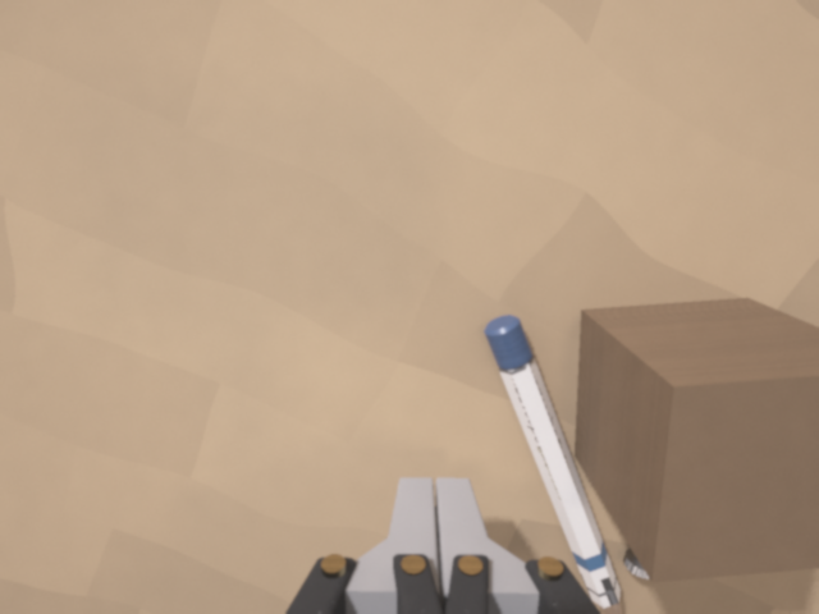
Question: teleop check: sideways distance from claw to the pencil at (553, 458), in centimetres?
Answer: right by 3.3 centimetres

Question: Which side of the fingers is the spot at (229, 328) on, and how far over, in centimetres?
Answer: left by 5.4 centimetres

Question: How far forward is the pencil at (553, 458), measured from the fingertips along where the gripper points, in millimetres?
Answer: 14 millimetres

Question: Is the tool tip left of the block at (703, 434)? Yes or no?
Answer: yes

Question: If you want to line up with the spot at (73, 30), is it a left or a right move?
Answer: left

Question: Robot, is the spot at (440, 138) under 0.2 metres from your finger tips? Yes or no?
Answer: yes

